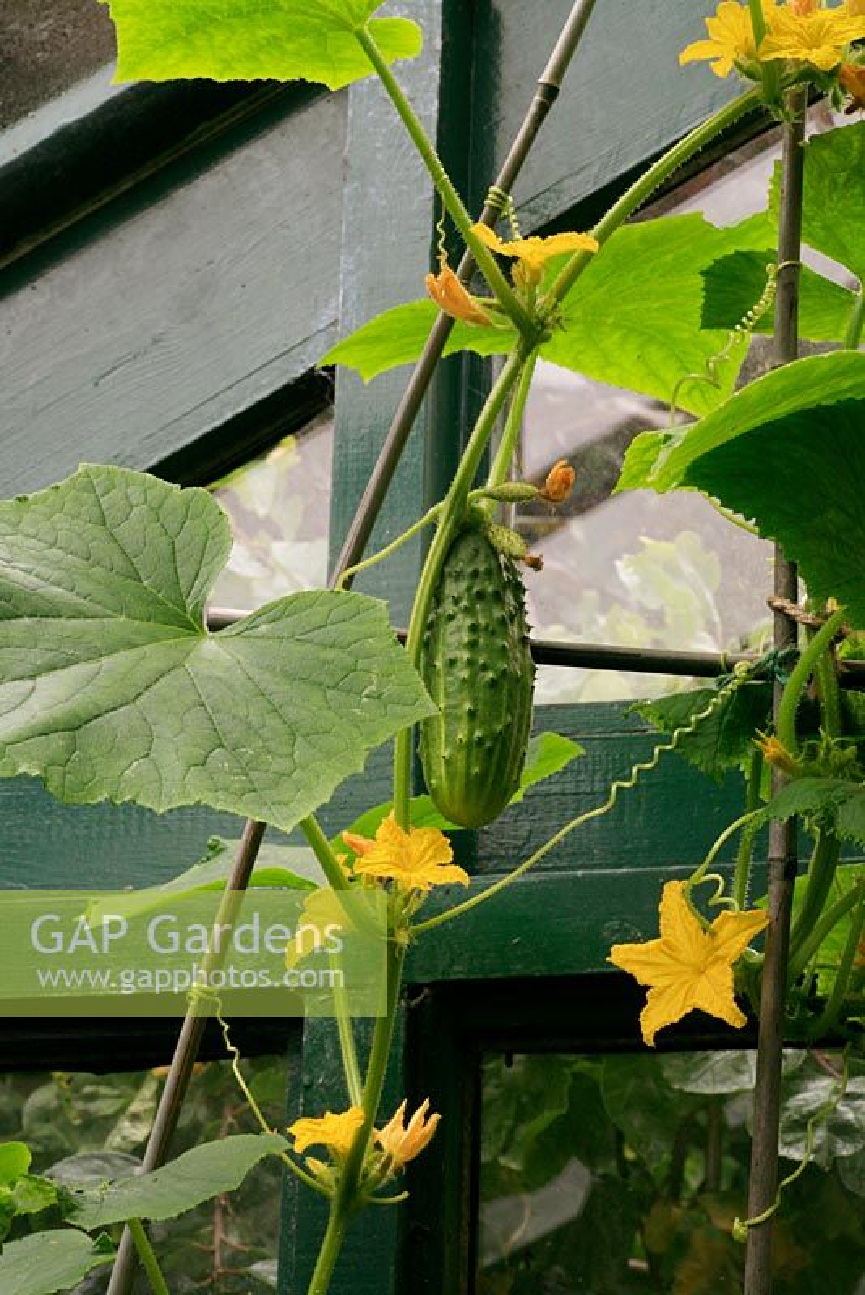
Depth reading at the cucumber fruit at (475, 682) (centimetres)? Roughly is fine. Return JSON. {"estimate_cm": 98}
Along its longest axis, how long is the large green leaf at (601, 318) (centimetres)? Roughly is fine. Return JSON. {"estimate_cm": 20}
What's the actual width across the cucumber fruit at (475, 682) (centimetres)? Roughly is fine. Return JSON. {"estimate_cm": 4}
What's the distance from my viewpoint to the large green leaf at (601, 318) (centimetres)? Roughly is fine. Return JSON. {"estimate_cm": 117}
